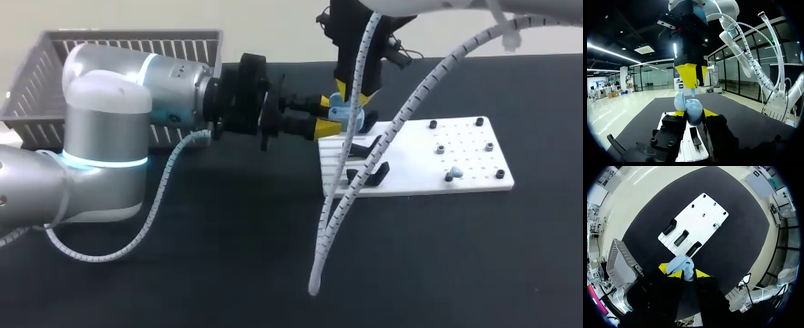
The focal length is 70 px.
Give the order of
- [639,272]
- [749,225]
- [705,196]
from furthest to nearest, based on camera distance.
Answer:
[749,225], [705,196], [639,272]

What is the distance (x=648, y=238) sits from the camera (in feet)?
0.905

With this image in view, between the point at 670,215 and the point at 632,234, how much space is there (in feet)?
0.732

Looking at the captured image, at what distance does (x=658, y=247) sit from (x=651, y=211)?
174 mm

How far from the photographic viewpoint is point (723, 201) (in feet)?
0.918

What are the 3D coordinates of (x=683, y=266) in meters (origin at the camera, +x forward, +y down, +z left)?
(0.114, 0.036, 0.012)

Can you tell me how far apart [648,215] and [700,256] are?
29.9 centimetres

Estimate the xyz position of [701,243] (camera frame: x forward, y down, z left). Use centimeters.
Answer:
(27.9, -0.6, -3.9)

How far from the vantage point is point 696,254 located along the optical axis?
11.12 inches

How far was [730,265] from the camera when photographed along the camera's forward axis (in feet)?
0.948

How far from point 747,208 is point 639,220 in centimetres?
59.1

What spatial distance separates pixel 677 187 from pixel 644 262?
0.400m

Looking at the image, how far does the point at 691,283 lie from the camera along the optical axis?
286 mm

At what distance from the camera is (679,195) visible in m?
0.273

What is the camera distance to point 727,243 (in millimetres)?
286

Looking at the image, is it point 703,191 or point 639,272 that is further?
point 703,191

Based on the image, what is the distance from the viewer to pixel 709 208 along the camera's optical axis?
27.6 centimetres

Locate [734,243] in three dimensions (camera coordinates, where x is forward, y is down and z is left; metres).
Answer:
(0.287, -0.004, -0.196)

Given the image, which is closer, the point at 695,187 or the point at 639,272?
the point at 639,272

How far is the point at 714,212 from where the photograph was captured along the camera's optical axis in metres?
0.277

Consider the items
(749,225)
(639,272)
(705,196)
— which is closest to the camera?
(639,272)

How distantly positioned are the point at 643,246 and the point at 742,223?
1.632ft

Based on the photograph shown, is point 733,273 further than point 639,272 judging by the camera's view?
Yes
